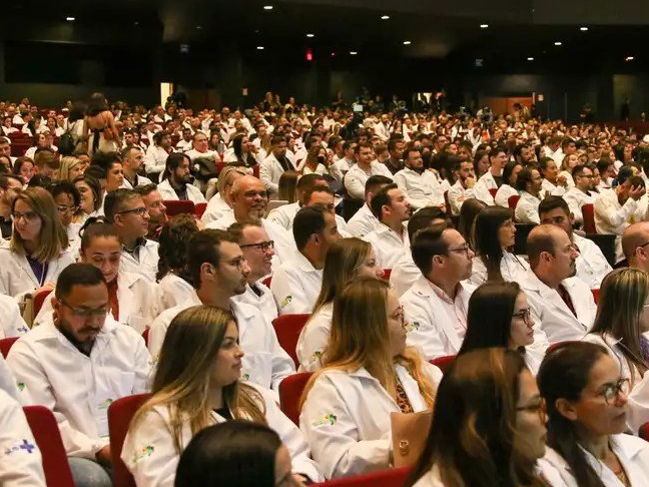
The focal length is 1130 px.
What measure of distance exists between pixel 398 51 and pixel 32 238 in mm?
26922

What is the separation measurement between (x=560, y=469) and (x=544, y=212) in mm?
4157

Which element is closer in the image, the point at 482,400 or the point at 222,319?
the point at 482,400

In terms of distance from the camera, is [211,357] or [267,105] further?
[267,105]

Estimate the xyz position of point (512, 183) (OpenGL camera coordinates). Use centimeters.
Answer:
(187, 59, -1114)

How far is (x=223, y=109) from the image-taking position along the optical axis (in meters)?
21.2

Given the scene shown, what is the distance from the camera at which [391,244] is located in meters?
7.95

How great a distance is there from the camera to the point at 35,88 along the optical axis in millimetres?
26657

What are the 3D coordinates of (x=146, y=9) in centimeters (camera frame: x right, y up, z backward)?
(-365, 483, -2345)

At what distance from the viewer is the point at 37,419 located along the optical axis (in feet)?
11.0

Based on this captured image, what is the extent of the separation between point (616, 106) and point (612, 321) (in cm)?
2935

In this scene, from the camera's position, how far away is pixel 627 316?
418 cm

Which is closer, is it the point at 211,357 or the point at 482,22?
the point at 211,357

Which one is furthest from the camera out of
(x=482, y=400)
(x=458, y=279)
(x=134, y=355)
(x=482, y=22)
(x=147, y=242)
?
(x=482, y=22)

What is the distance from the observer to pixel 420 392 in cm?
393

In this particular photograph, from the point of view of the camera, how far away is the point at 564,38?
2875 cm

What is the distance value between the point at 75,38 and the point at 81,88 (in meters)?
1.25

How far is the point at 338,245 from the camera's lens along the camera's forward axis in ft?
16.1

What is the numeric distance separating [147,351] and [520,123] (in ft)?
64.7

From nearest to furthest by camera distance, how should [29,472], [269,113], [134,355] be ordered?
[29,472], [134,355], [269,113]

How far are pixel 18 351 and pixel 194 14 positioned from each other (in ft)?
65.5

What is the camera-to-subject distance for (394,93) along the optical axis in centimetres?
3380

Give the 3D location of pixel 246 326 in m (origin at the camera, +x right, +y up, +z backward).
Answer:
(-0.32, -0.34, -4.69)
